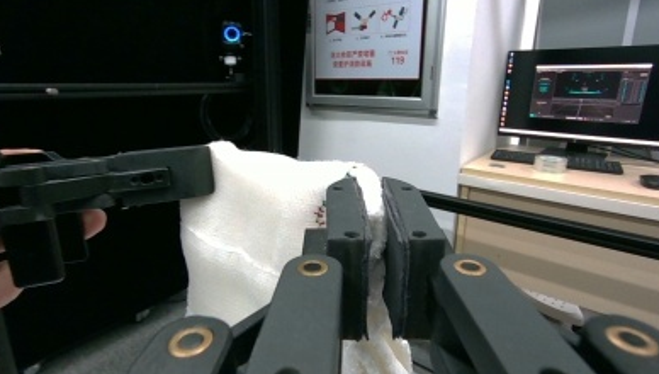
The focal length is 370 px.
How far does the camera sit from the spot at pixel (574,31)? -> Around 1.535m
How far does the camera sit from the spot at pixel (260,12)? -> Around 1.353m
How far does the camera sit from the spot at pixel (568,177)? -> Around 1.203m
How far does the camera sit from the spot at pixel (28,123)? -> Around 1.053m
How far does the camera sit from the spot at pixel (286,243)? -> Around 0.153m
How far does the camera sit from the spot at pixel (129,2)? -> Around 1.166m
